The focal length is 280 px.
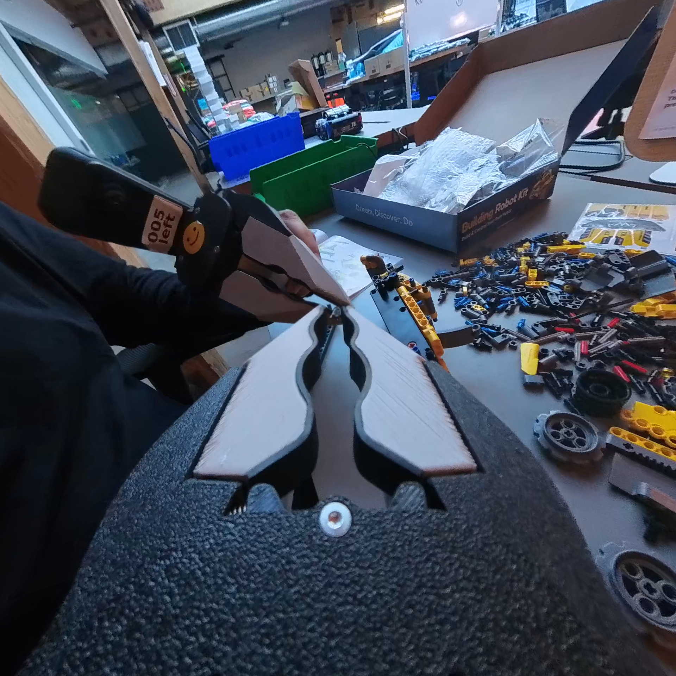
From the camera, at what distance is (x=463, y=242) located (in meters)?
0.39

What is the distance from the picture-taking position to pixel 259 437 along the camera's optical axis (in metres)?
0.07

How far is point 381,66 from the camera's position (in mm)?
2784

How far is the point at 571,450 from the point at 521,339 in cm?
11.7

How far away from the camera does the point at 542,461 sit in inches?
7.88

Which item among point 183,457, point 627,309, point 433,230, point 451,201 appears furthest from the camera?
point 451,201

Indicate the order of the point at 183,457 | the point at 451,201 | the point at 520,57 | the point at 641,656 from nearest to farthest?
the point at 641,656, the point at 183,457, the point at 451,201, the point at 520,57

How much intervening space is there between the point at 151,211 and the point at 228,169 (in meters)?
0.81

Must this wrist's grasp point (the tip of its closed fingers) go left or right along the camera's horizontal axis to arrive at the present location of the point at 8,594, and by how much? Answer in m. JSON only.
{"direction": "left", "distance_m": 0.186}

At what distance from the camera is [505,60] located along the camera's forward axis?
58.9cm

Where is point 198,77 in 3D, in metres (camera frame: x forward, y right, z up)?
(3.363, -1.660, 3.083)

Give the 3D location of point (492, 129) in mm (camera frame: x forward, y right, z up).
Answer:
(545, 296, 402)

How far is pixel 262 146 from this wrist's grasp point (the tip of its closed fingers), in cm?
93.0

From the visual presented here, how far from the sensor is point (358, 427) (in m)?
0.07

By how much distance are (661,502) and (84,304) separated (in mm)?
531

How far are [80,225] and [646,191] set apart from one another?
65.7 cm

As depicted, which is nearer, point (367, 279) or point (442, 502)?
point (442, 502)

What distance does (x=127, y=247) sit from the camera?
0.90 metres

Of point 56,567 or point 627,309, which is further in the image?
point 627,309

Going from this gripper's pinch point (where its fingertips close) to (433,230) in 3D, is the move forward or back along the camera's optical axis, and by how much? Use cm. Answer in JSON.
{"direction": "forward", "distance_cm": 26.1}

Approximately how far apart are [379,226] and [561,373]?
377 millimetres

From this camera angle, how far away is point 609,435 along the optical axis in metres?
0.20

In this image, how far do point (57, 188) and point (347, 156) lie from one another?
0.60 metres

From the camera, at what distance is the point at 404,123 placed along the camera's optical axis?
2.951ft

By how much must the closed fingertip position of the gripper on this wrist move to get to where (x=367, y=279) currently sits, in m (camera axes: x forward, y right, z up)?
(0.270, 0.045, 0.073)

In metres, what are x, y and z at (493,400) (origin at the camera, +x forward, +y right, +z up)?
(0.241, 0.132, -0.053)

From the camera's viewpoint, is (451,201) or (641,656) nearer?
(641,656)
